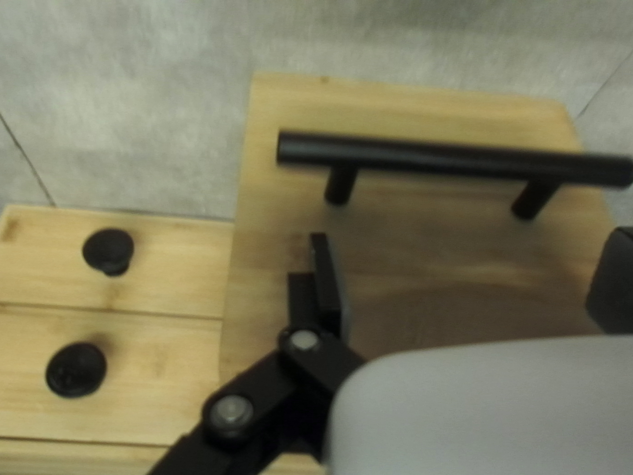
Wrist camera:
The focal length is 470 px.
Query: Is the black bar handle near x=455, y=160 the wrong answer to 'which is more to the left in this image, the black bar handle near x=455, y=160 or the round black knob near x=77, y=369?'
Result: yes
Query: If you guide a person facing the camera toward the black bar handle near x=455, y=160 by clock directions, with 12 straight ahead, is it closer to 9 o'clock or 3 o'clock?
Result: 9 o'clock
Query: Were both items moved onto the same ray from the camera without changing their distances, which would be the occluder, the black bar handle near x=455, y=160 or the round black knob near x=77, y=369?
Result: the black bar handle
